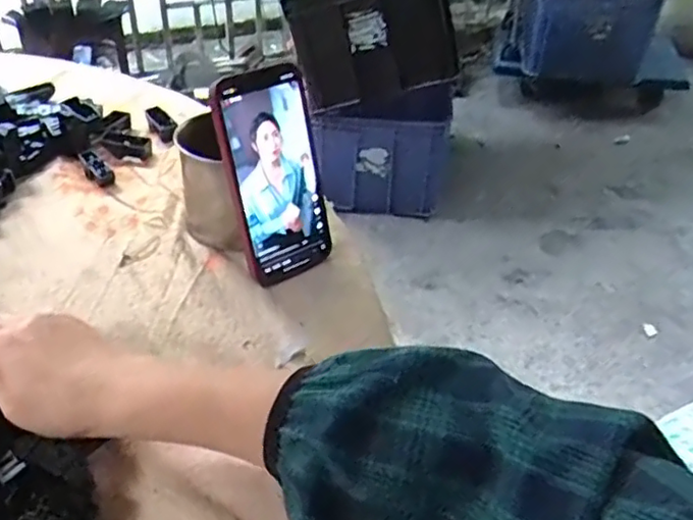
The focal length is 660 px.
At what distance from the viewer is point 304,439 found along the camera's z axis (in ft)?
1.055

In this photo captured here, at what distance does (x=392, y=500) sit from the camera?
1.034 feet

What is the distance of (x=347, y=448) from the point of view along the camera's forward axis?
0.317 meters

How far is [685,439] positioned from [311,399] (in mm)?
1034

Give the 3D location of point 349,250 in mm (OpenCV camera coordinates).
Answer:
(2, -8, 572)

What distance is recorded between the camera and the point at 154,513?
362 millimetres

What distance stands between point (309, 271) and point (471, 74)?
248.5 centimetres

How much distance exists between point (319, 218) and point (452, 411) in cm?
25.5

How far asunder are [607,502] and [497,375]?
3.17 inches

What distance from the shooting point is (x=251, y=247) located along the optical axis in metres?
0.510

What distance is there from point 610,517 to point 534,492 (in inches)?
1.19

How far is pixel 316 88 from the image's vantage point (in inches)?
77.10

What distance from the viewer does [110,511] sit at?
360 millimetres

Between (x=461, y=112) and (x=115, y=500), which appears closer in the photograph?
(x=115, y=500)

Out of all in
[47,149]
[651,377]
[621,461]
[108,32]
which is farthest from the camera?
[108,32]

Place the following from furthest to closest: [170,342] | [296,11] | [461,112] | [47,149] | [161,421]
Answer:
[461,112], [296,11], [47,149], [170,342], [161,421]

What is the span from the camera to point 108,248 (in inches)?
21.72

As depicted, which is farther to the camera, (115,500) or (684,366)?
(684,366)

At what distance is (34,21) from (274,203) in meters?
2.132

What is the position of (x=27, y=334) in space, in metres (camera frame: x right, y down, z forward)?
(-0.180, 0.042, 0.361)

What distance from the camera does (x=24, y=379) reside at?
0.356 metres

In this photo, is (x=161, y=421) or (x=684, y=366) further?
(x=684, y=366)

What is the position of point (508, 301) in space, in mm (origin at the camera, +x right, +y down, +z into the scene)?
(434, 111, 1813)
